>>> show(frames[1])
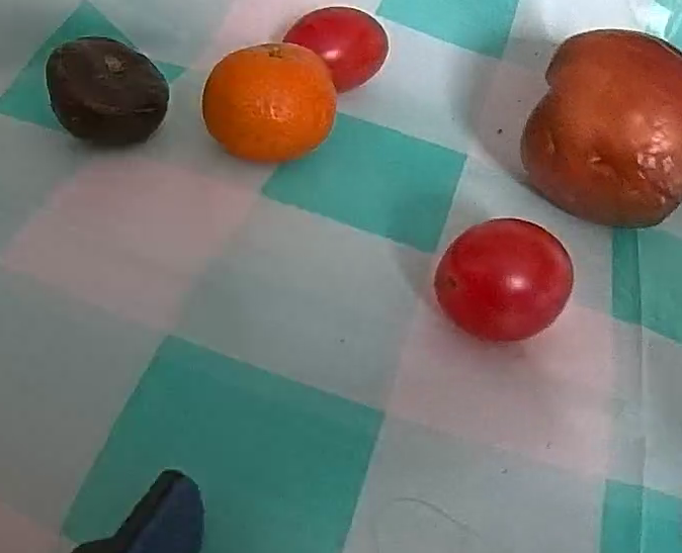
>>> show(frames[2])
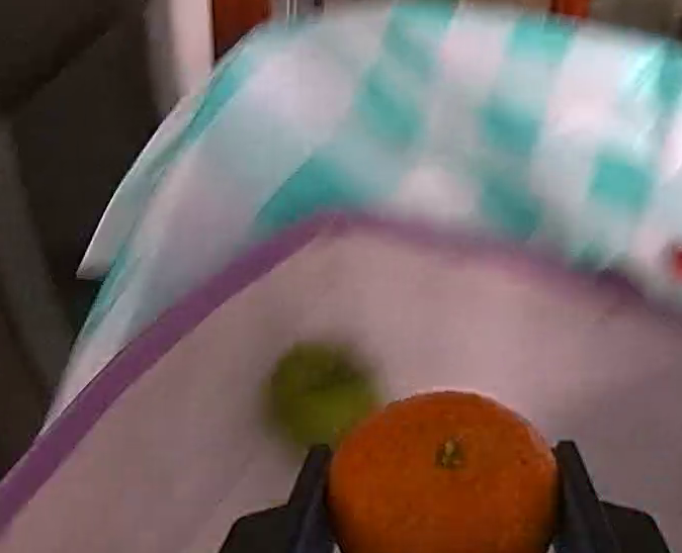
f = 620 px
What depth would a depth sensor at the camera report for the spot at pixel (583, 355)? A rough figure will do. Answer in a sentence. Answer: I'd estimate 31 centimetres.
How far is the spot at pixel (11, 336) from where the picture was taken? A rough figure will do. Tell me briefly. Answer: Looks like 68 centimetres.
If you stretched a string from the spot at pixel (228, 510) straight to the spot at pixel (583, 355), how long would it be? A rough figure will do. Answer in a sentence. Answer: They're about 21 centimetres apart.
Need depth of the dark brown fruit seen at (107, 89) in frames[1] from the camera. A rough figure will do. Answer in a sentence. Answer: The camera is 18 centimetres from the dark brown fruit seen at (107, 89) in frames[1].
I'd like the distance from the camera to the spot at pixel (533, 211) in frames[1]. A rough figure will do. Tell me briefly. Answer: About 20 centimetres.
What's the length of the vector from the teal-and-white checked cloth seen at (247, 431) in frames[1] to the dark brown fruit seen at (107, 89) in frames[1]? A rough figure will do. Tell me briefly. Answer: roughly 11 centimetres
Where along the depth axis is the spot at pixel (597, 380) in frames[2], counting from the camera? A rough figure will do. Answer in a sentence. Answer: That's 31 centimetres.
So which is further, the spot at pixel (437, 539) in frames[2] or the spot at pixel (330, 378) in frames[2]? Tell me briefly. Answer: The spot at pixel (330, 378) in frames[2], I'd say.
